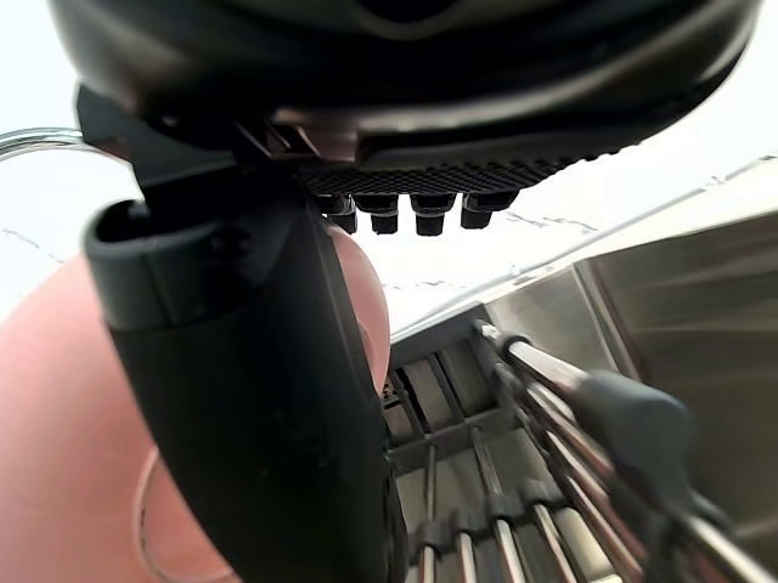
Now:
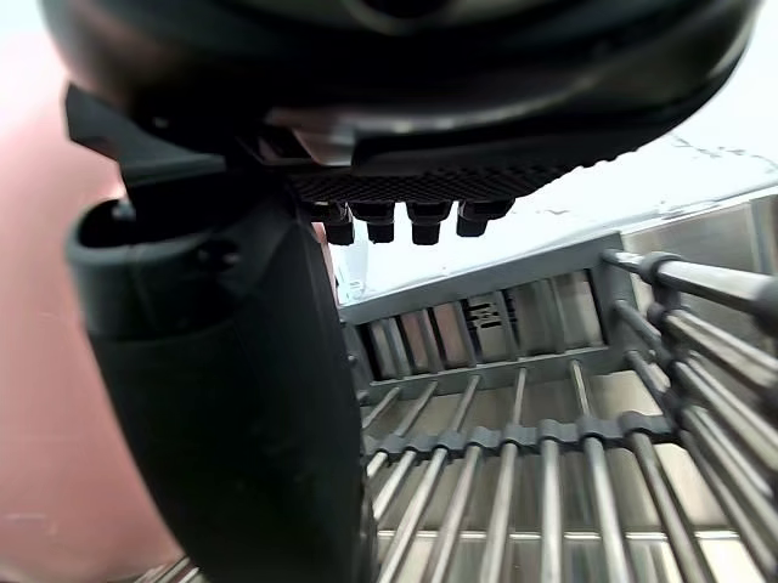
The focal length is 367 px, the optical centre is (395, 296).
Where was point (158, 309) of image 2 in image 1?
on the gripper
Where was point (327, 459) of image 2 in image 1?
on the gripper
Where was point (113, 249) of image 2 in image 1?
on the gripper
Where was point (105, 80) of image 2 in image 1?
on the gripper
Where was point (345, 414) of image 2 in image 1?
on the gripper
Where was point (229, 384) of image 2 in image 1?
on the gripper
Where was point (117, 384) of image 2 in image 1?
on the gripper
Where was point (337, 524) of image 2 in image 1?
on the gripper
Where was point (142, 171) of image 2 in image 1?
on the gripper
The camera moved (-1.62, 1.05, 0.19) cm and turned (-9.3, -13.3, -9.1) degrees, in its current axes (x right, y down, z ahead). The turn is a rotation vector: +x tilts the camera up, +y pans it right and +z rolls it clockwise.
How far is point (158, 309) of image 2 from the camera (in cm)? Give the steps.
Same point in image 1: it moves with the camera, so can't triangulate
Estimated depth: about 4.6 cm
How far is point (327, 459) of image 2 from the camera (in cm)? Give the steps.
Same point in image 1: it moves with the camera, so can't triangulate
Estimated depth: about 6.4 cm
